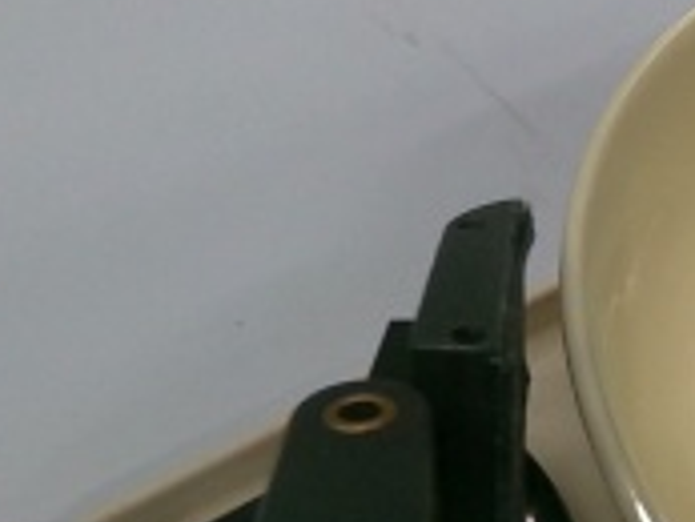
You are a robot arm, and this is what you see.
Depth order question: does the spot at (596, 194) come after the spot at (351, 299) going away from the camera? no
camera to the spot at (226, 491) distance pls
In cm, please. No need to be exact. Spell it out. sixteen centimetres
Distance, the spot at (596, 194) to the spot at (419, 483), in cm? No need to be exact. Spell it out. four centimetres
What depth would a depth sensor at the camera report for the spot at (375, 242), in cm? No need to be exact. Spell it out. nineteen centimetres
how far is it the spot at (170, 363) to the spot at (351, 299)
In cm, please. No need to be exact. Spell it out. four centimetres
